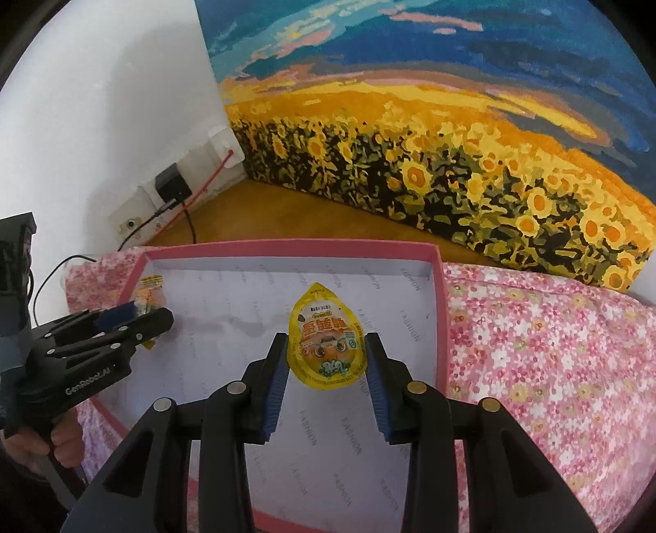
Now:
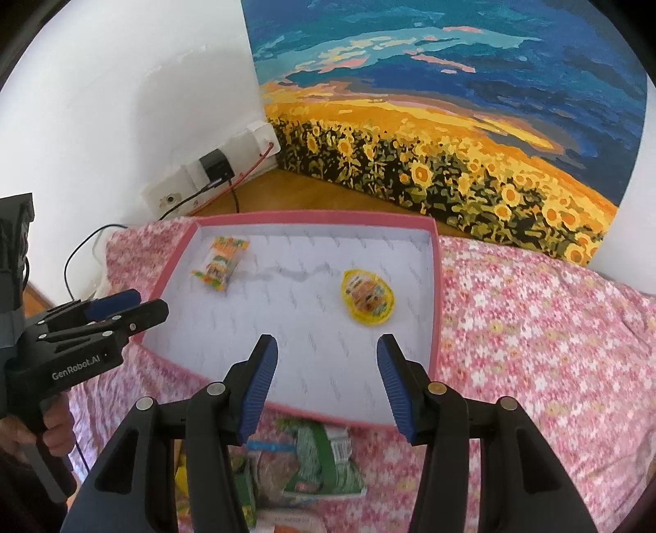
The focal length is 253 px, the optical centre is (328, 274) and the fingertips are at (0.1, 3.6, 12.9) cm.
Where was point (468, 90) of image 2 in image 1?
[474, 55]
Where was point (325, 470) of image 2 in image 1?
out of view
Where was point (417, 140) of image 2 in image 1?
[407, 131]
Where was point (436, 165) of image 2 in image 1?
[435, 163]
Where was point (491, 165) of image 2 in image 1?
[513, 162]
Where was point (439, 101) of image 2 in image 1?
[435, 73]
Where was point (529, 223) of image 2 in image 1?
[562, 240]
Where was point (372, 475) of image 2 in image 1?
out of view
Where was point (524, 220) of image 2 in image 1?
[555, 236]
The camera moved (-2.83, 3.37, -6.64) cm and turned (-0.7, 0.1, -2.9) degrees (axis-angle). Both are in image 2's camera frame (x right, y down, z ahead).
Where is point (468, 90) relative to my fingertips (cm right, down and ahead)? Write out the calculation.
Match in image 1: (474, 55)
Lens distortion: too large to triangulate
Estimated depth ≈ 15.5 cm
Right of the camera ≈ 12.5 cm
Down from the camera ≈ -16.6 cm
From the fingertips = (right, down, depth) − fingertips = (12.5, -16.6, 15.5) − (0.1, 3.6, 12.9) = (12.4, -20.2, 2.6) cm
Between the fingers? no
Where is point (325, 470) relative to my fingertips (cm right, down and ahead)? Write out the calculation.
Match in image 1: out of view, so can't triangulate
Estimated depth ≈ 11.7 cm
Right of the camera ≈ -0.2 cm
Down from the camera ≈ 11.6 cm
From the fingertips = (right, down, depth) − fingertips = (-0.2, 11.6, 11.7) − (0.1, 3.6, 12.9) = (-0.3, 8.0, -1.2) cm
Between the fingers? no
